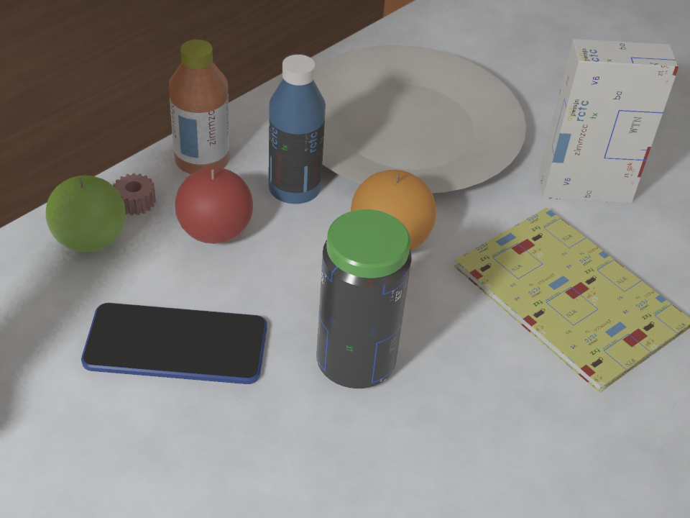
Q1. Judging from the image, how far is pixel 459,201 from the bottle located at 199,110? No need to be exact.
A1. Approximately 11 inches.

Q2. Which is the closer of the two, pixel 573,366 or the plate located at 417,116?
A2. Pixel 573,366.

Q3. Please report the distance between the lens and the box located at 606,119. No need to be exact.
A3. Approximately 40 inches.

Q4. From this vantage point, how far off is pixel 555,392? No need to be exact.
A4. Approximately 36 inches.

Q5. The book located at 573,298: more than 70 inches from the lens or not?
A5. No.

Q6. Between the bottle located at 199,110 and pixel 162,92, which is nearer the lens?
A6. The bottle located at 199,110.

